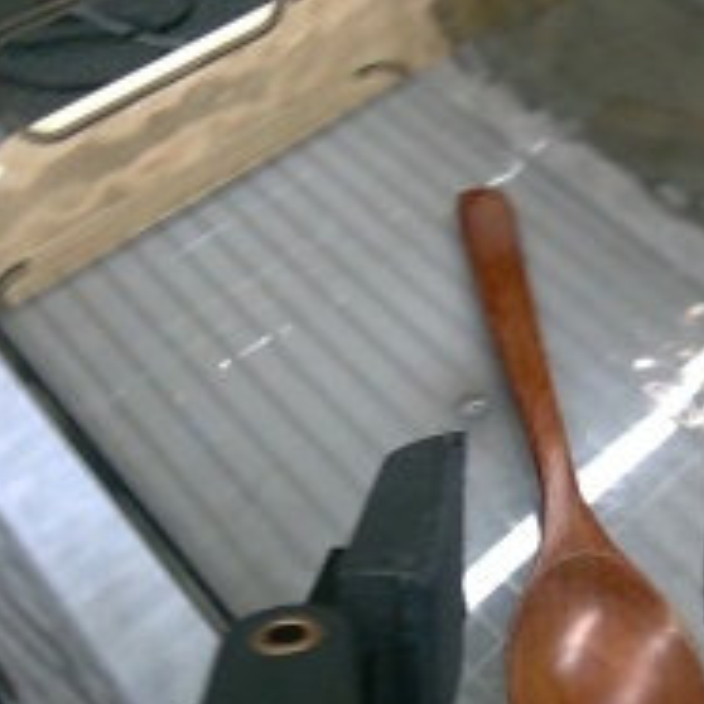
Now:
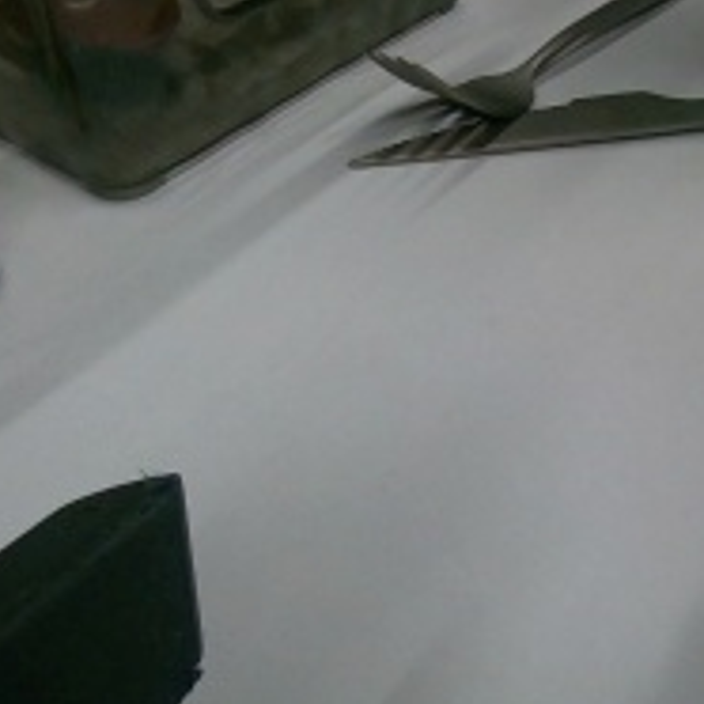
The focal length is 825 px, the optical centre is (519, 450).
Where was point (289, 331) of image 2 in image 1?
out of view
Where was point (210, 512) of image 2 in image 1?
out of view
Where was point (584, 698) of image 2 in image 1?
out of view
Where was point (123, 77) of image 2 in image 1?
out of view
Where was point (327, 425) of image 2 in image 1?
out of view
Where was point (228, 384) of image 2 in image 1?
out of view
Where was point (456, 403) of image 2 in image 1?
out of view
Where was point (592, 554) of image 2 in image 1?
out of view
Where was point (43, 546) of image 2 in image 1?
on the gripper
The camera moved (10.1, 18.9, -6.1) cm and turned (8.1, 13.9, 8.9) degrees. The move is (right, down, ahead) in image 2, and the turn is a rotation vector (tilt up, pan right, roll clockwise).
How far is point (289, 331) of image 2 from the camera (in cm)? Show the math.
Same point in image 1: out of view, so can't triangulate
Depth by eye ≈ 18.1 cm
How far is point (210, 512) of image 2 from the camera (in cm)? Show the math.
Same point in image 1: out of view, so can't triangulate
Depth by eye ≈ 15.2 cm
